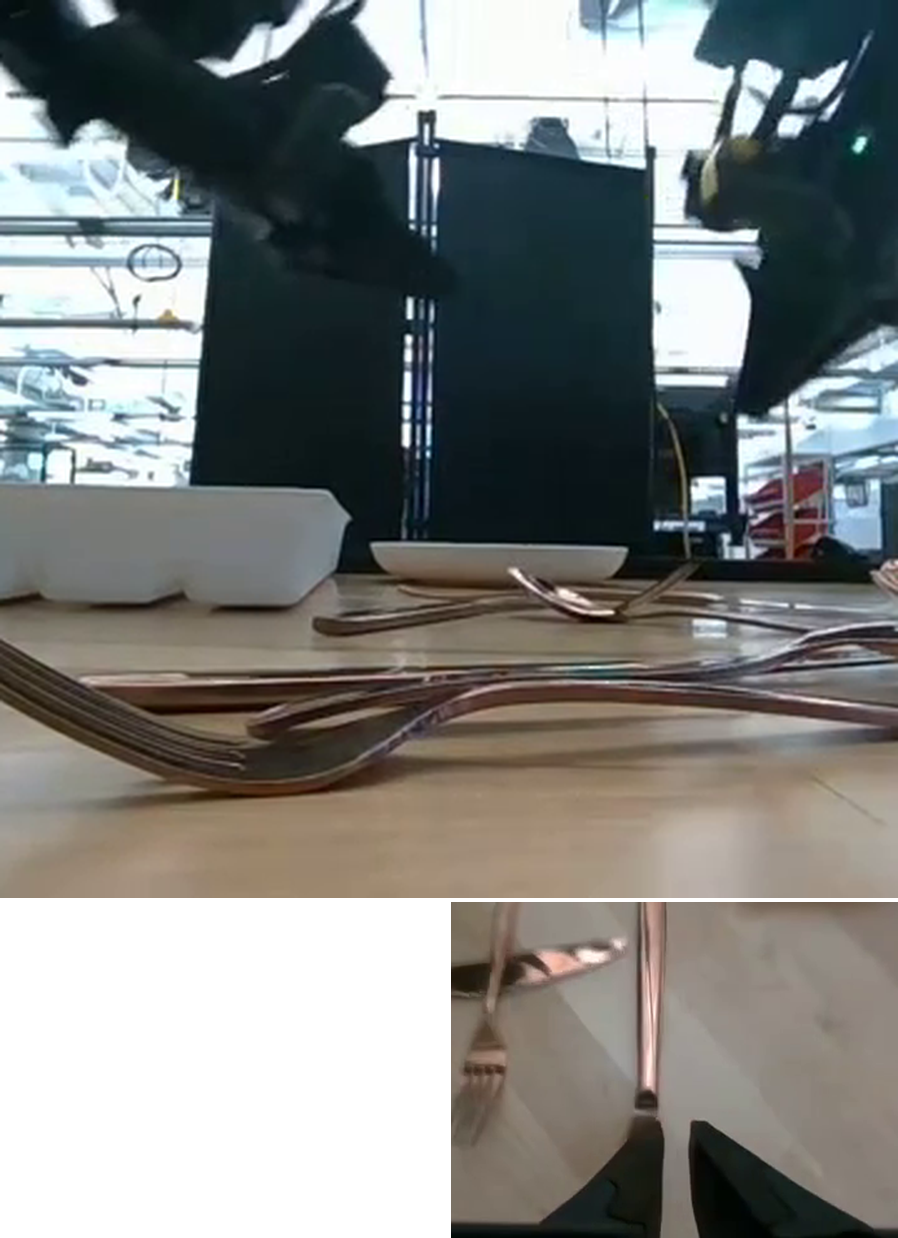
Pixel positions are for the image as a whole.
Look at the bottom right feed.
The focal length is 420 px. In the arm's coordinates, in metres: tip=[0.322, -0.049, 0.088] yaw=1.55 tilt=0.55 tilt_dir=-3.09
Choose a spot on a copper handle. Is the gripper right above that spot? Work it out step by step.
Copper handle: at (648, 988)
Going straight down, the gripper lands at: (669, 1138)
Offset right in the image ~ -0.010 m
Offset up in the image ~ 0.075 m
Image right, in the arm's axes = (cos(yaw), sin(yaw)) = (cos(1.55), sin(1.55)) = (0.021, 1.000)
Image up, in the arm's axes = (-sin(yaw), cos(yaw)) = (-1.000, 0.021)
Move = offset right * image right + offset up * image up = -0.010 * (0.021, 1.000) + 0.075 * (-1.000, 0.021) = (-0.075, -0.008) m
New position = tip + move = (0.322, -0.049) + (-0.075, -0.008) = (0.247, -0.057) m
Distance to move = sqrt((-0.075)**2 + (-0.008)**2) = 0.075 m
Lined up (within 0.02 m)? 0.075 >= 0.02, so no
